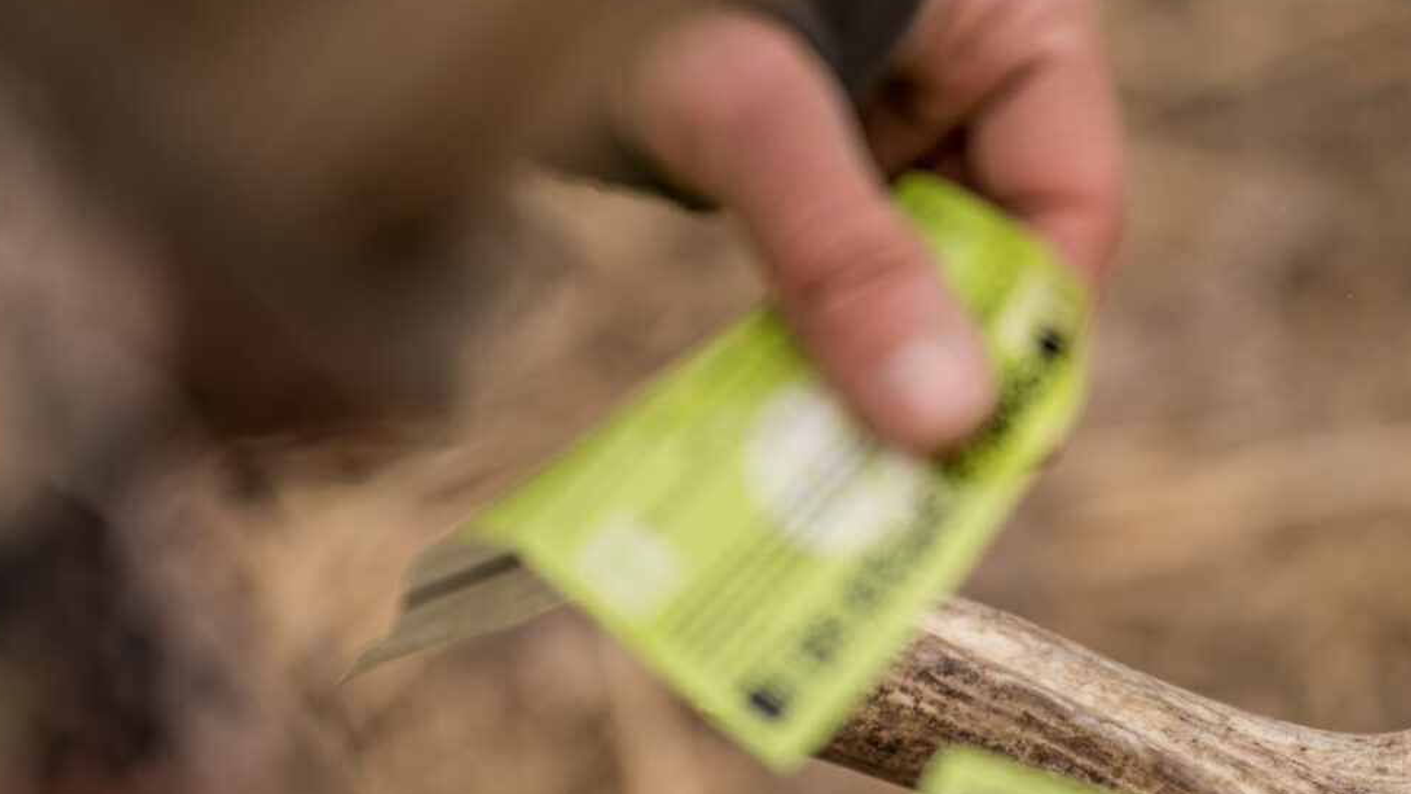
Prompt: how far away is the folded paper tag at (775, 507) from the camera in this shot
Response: 14.5 in

